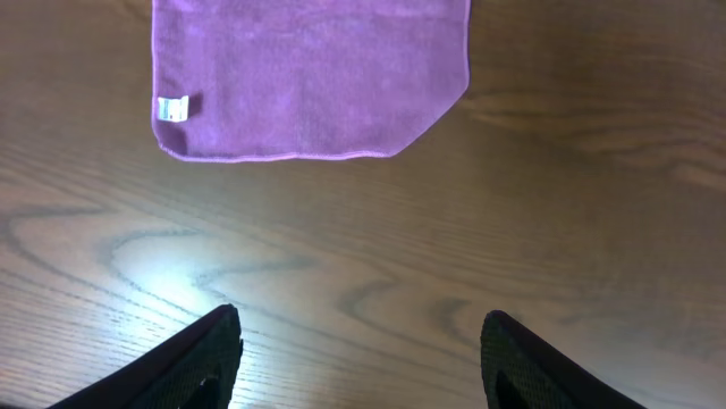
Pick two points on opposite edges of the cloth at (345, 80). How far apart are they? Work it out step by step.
True span ≈ 30.4 cm
Opposite edges: (153, 80), (467, 80)
Span in the image = 467 − 153 = 314 px
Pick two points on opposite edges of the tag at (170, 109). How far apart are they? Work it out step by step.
True span ≈ 2.6 cm
Opposite edges: (159, 109), (187, 109)
Span in the image = 187 − 159 = 28 px
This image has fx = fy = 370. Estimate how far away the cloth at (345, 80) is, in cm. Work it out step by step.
Depth = focal length × true span ÷ span in the image = 370 × 30.4 ÷ 314 = 35.8 cm
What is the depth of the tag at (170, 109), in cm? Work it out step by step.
Depth = focal length × true span ÷ span in the image = 370 × 2.6 ÷ 28 = 34.4 cm
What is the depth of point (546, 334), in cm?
37.4
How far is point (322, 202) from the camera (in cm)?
35.9
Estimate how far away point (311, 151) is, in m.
0.35
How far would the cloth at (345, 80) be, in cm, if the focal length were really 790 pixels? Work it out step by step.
Depth = focal length × true span ÷ span in the image = 790 × 30.4 ÷ 314 = 76.5 cm
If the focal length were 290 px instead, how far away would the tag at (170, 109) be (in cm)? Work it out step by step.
Depth = focal length × true span ÷ span in the image = 290 × 2.6 ÷ 28 = 26.9 cm
